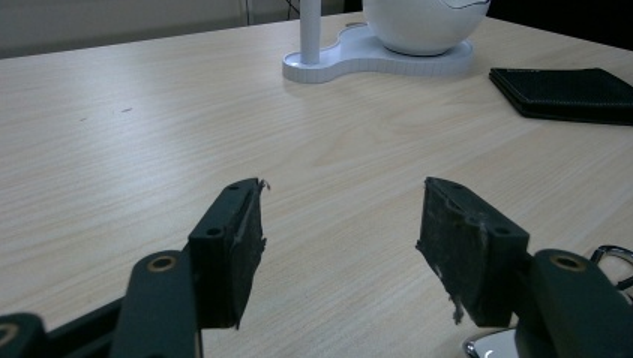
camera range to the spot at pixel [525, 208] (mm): 197
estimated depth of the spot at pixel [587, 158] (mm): 243
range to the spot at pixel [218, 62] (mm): 376
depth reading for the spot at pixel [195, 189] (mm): 201
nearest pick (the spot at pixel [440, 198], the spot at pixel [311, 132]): spot at pixel [440, 198]
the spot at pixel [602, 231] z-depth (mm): 184
